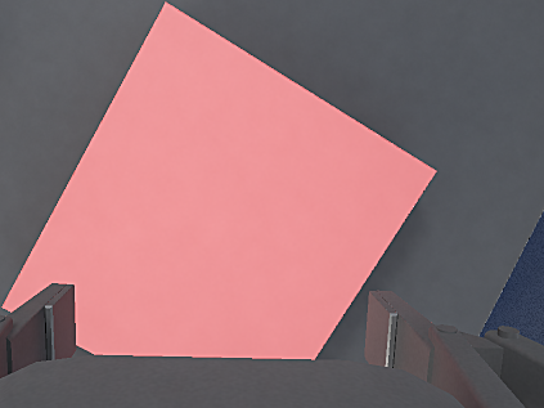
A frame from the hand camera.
Work out how far the box seen at [219, 209] is from the camera's viewpoint. In cm, please.
=> 24.4 centimeters
Work out how far the spot at pixel [443, 164] is from the camera's viewpoint. In cm, please.
=> 30.4 centimeters
Work out how far the spot at pixel [464, 166] is from the camera's viewpoint. In cm, please.
=> 30.6 centimeters
Work out how far the spot at pixel [467, 44] is from the camera's viewpoint. In cm, please.
=> 29.5 centimeters
Work out how far the spot at pixel [135, 395] is from the camera's viewpoint. In cm, please.
=> 5.7 centimeters
